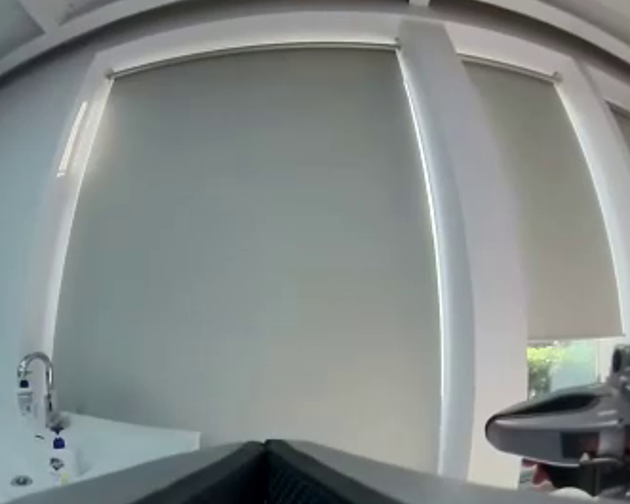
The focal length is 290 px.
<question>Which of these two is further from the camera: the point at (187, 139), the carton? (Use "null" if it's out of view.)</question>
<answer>null</answer>
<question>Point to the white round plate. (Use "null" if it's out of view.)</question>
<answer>null</answer>
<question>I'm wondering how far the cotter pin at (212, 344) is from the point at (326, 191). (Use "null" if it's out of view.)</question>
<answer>null</answer>
<question>Under 40 centimetres from the camera, the tap? (Use "null" if it's out of view.)</question>
<answer>no</answer>
